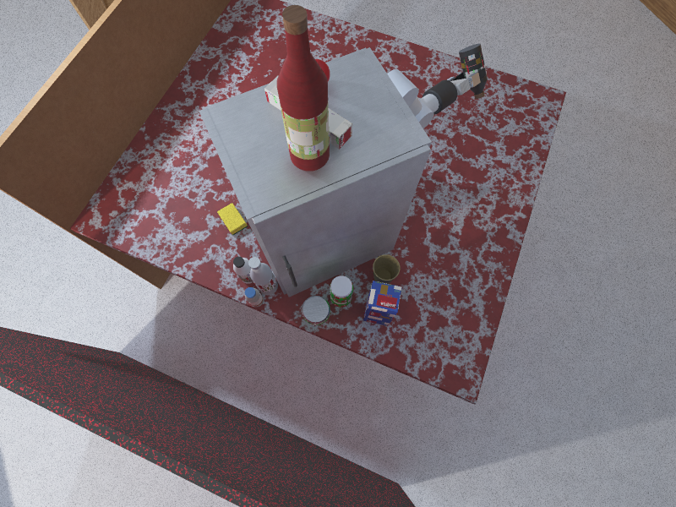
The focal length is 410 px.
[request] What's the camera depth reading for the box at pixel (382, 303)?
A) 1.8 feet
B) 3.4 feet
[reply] B
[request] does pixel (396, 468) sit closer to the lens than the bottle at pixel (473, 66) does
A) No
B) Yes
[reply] A
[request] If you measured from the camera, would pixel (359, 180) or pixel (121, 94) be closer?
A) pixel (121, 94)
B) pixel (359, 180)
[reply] B
